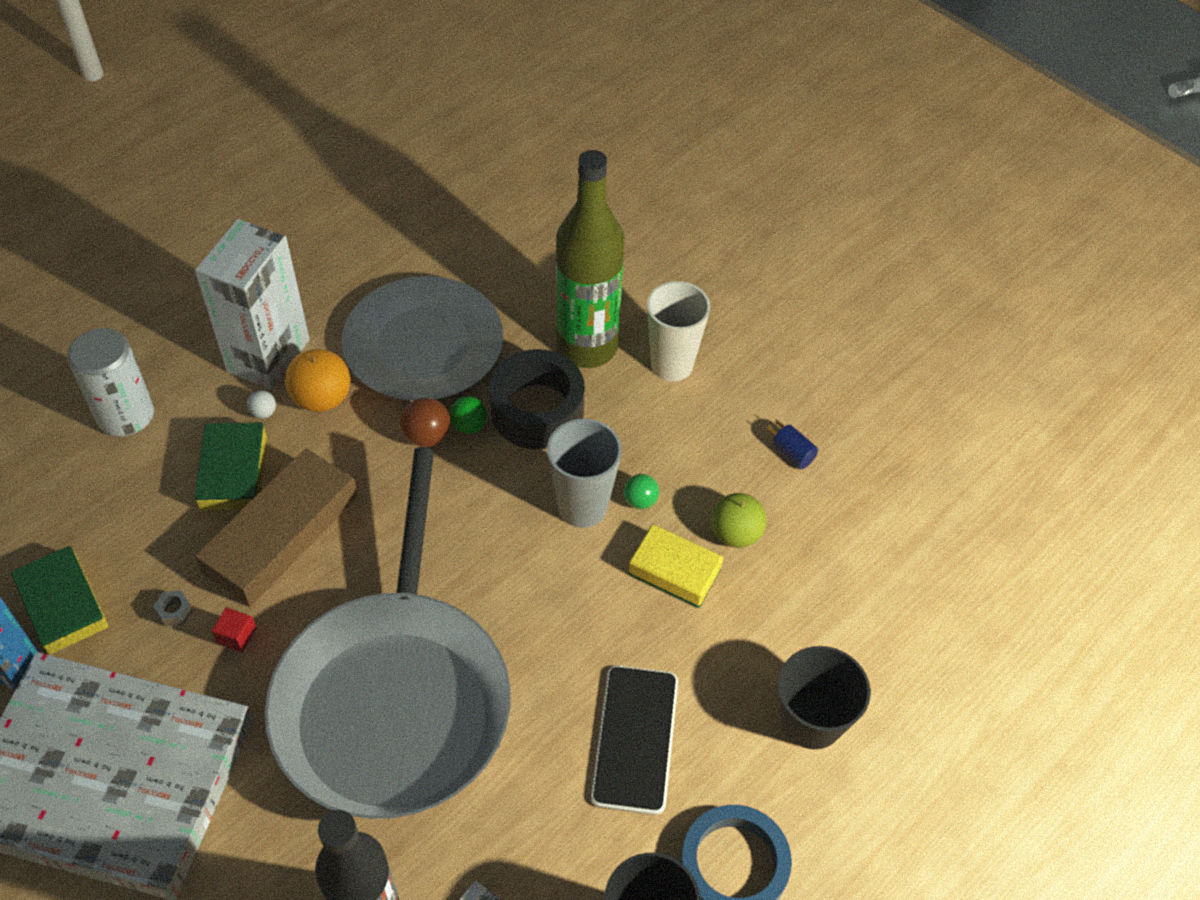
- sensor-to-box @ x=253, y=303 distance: 1.50 m
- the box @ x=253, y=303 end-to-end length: 0.20 m
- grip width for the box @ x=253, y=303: 0.10 m
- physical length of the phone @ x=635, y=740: 0.15 m
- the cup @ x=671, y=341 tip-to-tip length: 0.12 m
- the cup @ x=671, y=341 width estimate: 0.06 m
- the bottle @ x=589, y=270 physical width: 0.07 m
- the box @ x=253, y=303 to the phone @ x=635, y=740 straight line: 0.63 m
